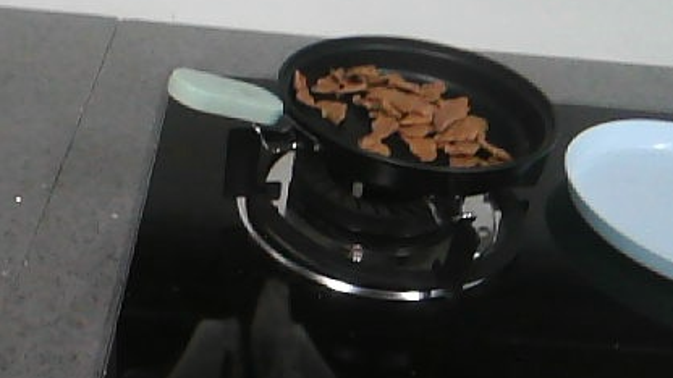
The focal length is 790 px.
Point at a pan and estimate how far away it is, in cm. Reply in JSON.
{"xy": [513, 105], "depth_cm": 49.5}
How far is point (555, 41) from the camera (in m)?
0.746
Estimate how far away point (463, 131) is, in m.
0.464
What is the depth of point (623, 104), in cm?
68.0
